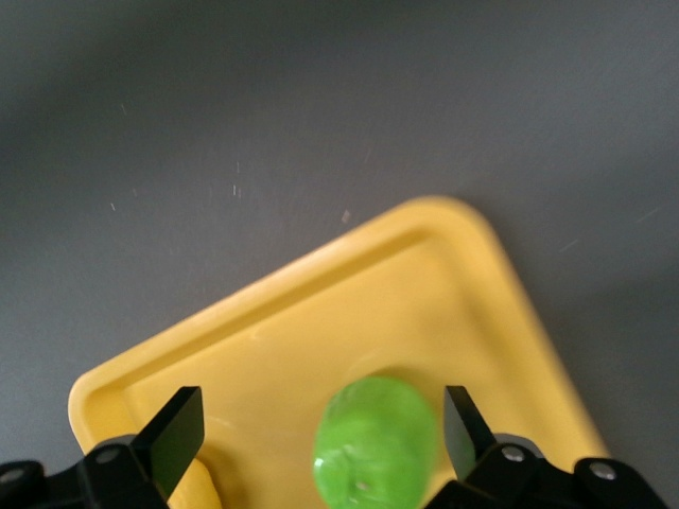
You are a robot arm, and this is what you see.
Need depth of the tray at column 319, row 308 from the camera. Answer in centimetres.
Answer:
27.3
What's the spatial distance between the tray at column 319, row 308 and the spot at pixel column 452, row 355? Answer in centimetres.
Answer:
9.0
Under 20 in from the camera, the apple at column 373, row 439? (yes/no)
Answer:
yes
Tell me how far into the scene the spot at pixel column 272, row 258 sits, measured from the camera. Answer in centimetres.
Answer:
28.1
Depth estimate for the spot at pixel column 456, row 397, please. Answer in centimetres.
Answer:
13.7
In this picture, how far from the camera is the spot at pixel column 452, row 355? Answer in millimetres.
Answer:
256
